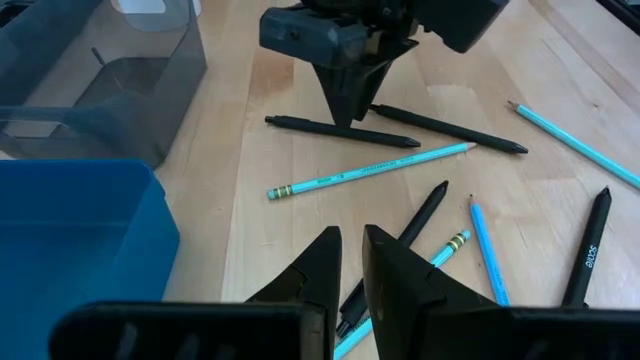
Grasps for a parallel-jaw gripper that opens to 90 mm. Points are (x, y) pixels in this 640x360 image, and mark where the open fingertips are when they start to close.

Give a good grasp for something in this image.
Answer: [[564, 229], [614, 252]]

